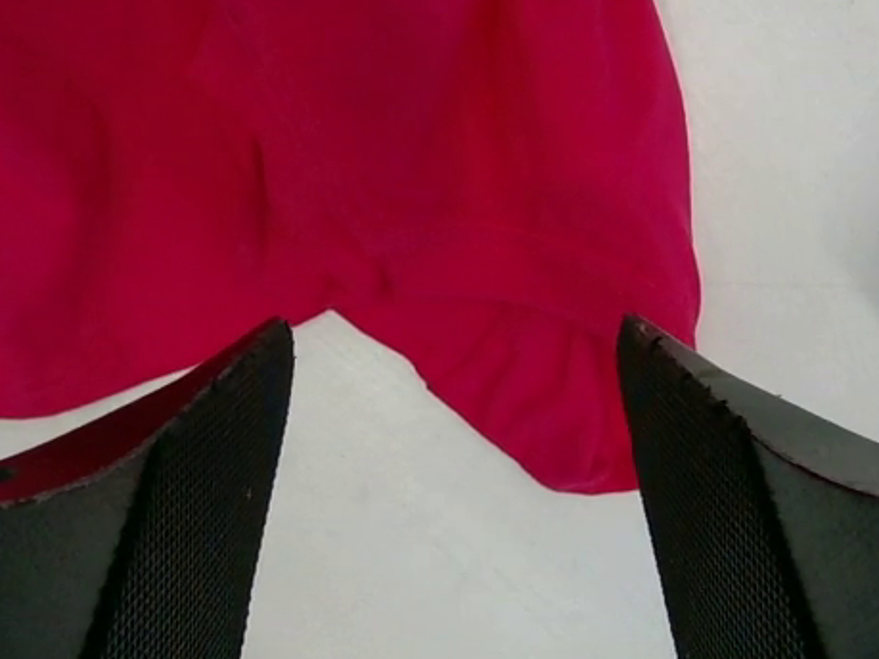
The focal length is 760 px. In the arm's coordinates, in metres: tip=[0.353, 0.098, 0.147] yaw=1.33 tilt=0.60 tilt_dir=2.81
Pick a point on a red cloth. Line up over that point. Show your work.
Red cloth: at (225, 89)
Spot straight below the gripper: (440, 191)
Gap right in the picture ≈ -0.075 m
Gap up in the picture ≈ 0.031 m
Picture right, in the arm's axes = (cos(yaw), sin(yaw)) = (cos(1.33), sin(1.33)) = (0.238, 0.971)
Picture up, in the arm's axes = (-sin(yaw), cos(yaw)) = (-0.971, 0.238)
Move = gap right × picture right + gap up × picture up = -0.075 × (0.238, 0.971) + 0.031 × (-0.971, 0.238) = (-0.048, -0.065) m
New position = tip + move = (0.353, 0.098) + (-0.048, -0.065) = (0.305, 0.033) m
Length of the move = √((-0.048)² + (-0.065)²) = 0.081 m
Lined up before moving (within 0.02 m)? 0.081 ≥ 0.02, so no
